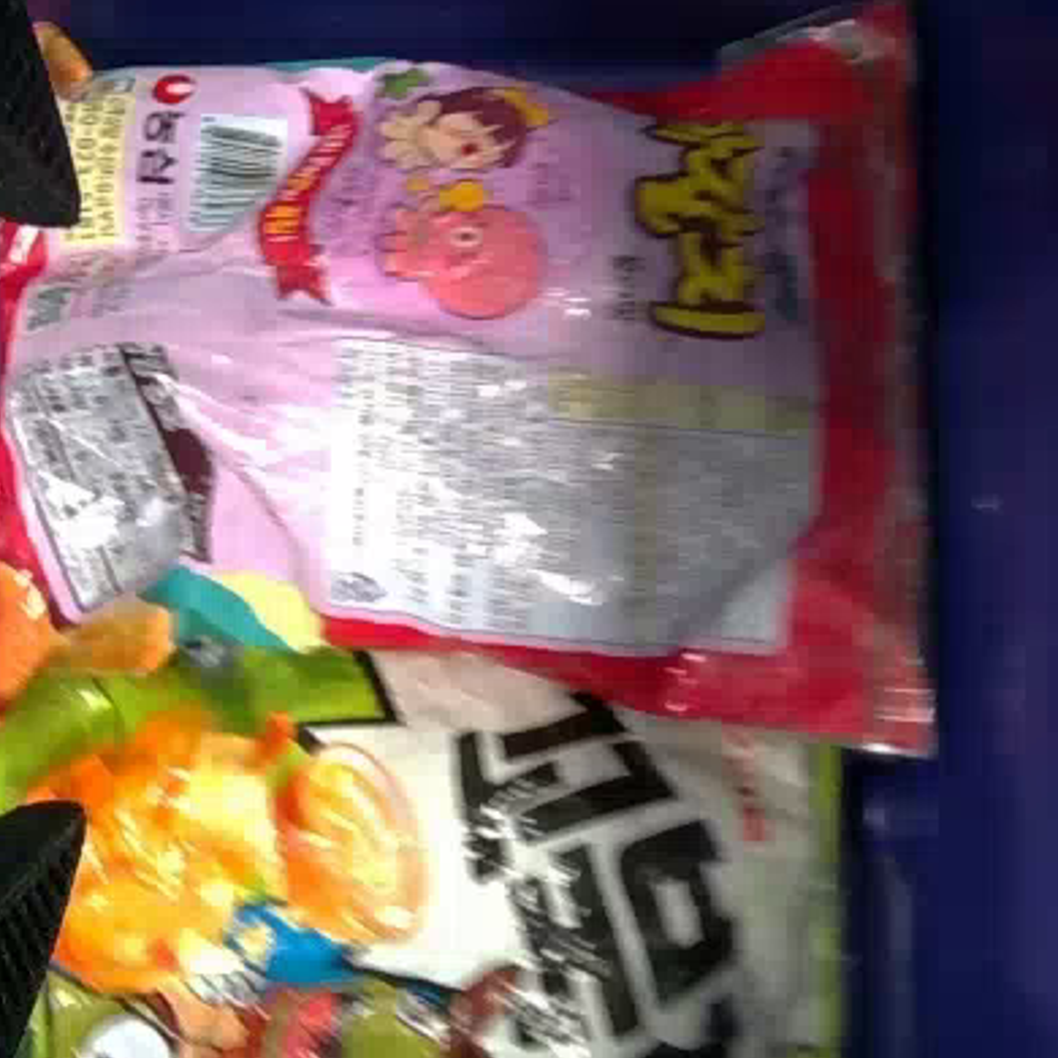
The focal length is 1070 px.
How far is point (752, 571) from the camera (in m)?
0.238
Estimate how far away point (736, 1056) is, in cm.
25.0
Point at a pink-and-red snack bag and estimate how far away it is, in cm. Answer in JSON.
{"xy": [514, 367], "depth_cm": 23.1}
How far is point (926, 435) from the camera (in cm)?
25.5
